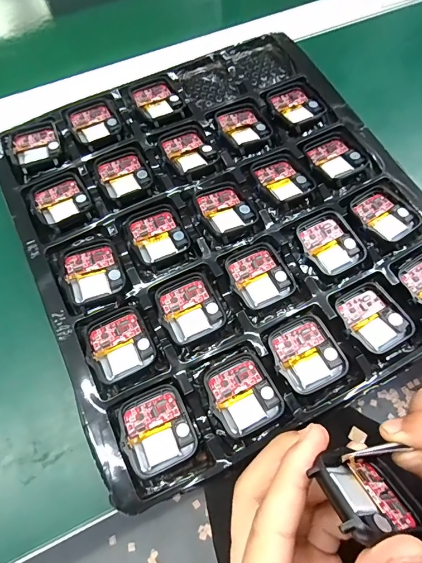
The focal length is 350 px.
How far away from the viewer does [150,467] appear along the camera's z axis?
190mm

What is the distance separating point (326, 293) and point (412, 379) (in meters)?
0.900

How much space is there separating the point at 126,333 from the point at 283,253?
117 millimetres

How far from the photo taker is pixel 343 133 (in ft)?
0.886

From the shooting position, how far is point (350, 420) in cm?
38.2

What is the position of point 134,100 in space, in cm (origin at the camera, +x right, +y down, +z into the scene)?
(-6.2, -14.6, 28.5)

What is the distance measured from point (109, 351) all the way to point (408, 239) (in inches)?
8.42

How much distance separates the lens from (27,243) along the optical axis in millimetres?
238

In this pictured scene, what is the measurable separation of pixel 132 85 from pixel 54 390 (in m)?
0.243

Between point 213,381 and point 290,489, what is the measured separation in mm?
74

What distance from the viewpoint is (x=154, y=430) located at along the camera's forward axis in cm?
19.9

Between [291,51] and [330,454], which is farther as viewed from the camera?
[291,51]

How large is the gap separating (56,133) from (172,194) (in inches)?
4.34

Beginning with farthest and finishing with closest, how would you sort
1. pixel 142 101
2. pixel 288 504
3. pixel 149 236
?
1. pixel 142 101
2. pixel 149 236
3. pixel 288 504

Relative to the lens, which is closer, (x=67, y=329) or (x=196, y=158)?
(x=67, y=329)

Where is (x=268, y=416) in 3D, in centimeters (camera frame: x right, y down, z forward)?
(3.3, 7.7, 20.1)

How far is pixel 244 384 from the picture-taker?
0.210 m

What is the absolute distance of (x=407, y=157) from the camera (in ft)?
0.984

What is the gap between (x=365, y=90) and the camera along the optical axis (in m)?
0.332

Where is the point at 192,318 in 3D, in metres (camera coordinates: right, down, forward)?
(-0.012, 0.023, 0.225)

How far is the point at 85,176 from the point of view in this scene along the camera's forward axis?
10.19 inches

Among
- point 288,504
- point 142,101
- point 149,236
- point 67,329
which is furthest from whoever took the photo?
point 142,101
